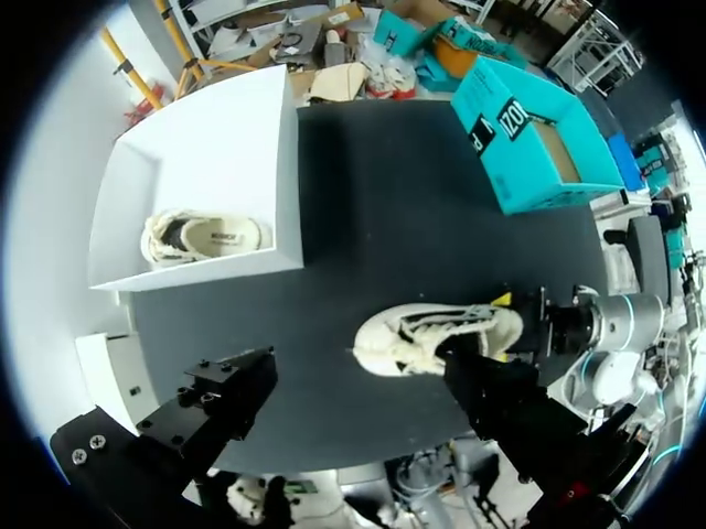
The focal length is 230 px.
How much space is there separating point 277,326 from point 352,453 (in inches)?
10.22

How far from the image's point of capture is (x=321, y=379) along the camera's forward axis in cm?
32.7

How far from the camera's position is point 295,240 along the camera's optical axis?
28.8cm

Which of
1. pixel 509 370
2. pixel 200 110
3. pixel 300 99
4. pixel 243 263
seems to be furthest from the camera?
pixel 300 99

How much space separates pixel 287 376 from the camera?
1.061 feet

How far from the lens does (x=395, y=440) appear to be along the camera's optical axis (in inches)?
12.70

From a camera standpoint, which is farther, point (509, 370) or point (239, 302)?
point (239, 302)

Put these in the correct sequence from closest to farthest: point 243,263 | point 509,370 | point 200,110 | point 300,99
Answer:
point 509,370 → point 243,263 → point 200,110 → point 300,99

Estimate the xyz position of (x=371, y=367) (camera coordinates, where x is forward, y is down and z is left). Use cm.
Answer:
(29.3, 12.8, -1.5)

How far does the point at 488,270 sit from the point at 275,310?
356mm

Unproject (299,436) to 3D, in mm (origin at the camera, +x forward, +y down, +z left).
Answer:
(313, 281, 102)

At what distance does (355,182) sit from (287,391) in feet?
1.16

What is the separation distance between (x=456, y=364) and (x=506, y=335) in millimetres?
314

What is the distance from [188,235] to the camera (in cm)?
28.0

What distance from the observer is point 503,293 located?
360 mm

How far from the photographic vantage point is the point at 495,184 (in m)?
0.37

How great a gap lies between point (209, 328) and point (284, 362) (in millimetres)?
141

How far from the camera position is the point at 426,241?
14.14 inches

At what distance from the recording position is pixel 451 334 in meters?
0.26

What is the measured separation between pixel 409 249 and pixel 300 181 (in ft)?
0.68

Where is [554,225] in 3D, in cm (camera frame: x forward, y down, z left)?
(38.6, -10.5, -44.2)

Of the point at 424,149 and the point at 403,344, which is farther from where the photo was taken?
the point at 424,149
